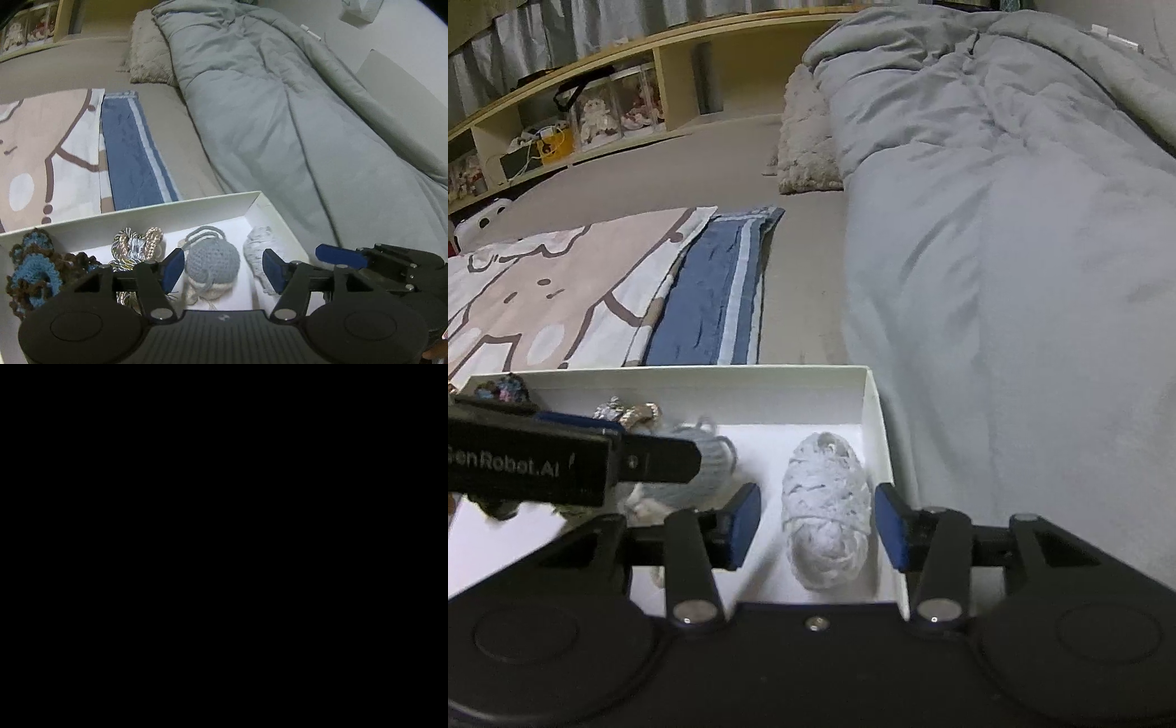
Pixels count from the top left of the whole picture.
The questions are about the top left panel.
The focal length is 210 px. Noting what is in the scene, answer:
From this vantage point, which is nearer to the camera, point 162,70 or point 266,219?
point 266,219

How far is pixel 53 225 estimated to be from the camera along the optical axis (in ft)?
0.427

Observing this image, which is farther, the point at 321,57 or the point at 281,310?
the point at 321,57

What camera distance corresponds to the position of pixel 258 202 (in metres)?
0.273

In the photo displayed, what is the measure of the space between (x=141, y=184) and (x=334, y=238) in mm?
250

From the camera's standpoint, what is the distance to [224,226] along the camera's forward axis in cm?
26.6

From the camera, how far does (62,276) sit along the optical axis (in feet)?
0.335

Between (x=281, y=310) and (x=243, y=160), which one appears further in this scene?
(x=243, y=160)

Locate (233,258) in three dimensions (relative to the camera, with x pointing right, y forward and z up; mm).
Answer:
(8, 186, -49)

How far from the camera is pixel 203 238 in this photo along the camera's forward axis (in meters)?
0.194

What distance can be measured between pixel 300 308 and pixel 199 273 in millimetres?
124

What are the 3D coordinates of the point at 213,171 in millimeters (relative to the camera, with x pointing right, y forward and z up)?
(-18, 339, 53)

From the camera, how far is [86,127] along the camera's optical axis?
0.839ft

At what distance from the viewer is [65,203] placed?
0.617 feet

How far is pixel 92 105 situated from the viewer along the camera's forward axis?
292mm

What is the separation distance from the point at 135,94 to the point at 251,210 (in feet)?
1.264

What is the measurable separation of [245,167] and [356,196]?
161 mm
